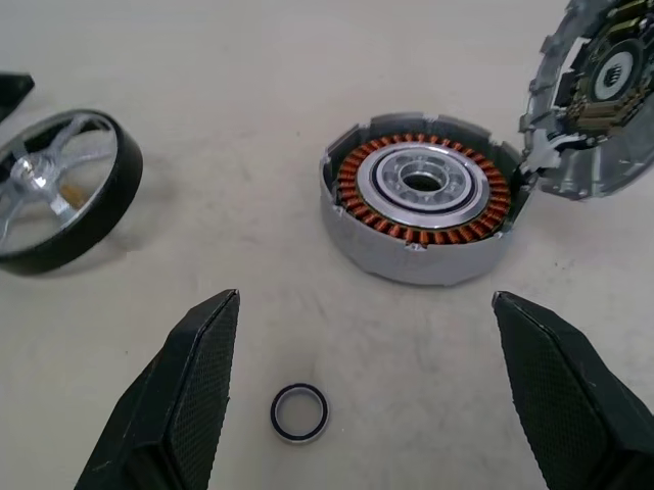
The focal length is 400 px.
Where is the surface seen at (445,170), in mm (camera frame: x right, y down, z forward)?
(54, -32, 177)

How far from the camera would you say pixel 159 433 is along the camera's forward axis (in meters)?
0.061

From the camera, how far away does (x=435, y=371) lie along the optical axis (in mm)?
140

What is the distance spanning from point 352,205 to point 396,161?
0.116 feet

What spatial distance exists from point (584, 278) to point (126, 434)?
6.90 inches

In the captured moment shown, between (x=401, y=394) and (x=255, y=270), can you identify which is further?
(x=255, y=270)

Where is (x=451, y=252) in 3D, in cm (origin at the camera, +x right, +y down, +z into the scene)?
(4.6, 0.3, 14.4)

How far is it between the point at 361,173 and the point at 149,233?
0.335 feet

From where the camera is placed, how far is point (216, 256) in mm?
177

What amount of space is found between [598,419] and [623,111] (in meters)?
0.110

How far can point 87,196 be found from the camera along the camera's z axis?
18.9cm

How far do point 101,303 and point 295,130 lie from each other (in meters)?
0.145

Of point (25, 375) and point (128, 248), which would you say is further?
point (128, 248)

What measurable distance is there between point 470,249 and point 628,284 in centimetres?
7.7

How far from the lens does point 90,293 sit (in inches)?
6.47

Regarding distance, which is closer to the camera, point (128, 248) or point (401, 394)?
point (401, 394)

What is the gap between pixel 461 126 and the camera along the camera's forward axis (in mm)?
196

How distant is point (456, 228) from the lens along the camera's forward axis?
0.158m

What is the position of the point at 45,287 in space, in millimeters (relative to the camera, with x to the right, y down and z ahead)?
(-116, 19, 167)

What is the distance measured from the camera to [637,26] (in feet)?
0.428

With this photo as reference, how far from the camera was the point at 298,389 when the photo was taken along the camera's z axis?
0.136 m
